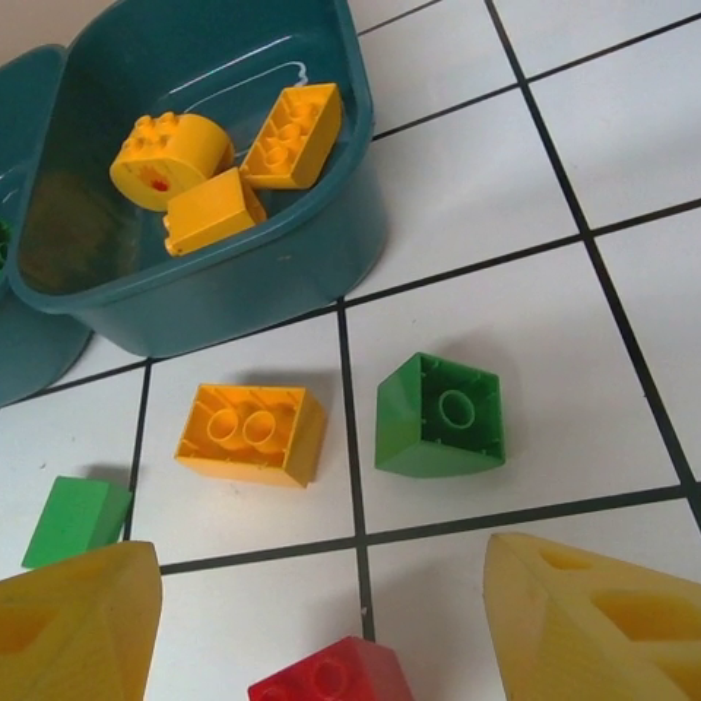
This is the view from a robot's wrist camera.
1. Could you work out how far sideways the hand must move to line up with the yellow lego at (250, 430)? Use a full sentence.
I need to move sideways to line up with the yellow lego at (250, 430), and the move is 23 millimetres left.
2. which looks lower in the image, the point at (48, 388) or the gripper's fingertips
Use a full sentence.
In the image, the gripper's fingertips appear lower than the point at (48, 388).
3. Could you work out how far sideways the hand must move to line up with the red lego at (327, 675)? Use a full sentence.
I need to move sideways to line up with the red lego at (327, 675), and the move is 3 millimetres right.
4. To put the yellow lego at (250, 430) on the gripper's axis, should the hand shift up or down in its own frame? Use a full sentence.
For pointing at the yellow lego at (250, 430), the required vertical shift in gripper coordinates is down.
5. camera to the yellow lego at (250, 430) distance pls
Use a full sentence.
The distance from the camera to the yellow lego at (250, 430) is 211 millimetres.
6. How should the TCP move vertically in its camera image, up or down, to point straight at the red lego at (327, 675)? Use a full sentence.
From the wrist cam's viewpoint, getting the tool on the red lego at (327, 675) means going down.
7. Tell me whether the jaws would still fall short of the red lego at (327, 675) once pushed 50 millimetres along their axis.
no
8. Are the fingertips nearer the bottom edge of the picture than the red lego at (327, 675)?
No.
